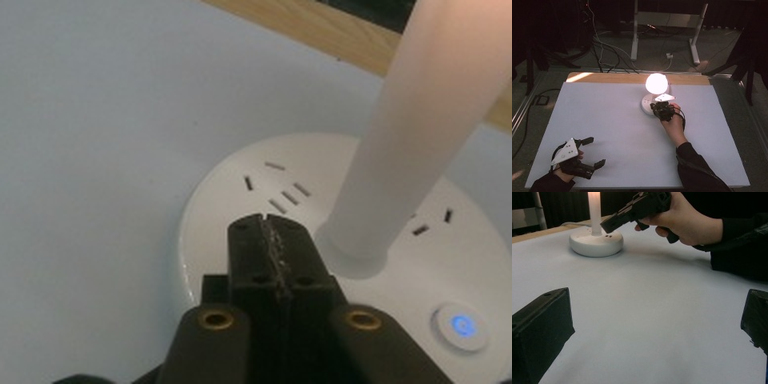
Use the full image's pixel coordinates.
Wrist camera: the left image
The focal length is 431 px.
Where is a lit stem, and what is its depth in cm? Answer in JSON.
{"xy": [414, 131], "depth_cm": 9.1}
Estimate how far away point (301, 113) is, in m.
0.228
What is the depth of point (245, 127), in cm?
21.9
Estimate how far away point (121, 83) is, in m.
0.232
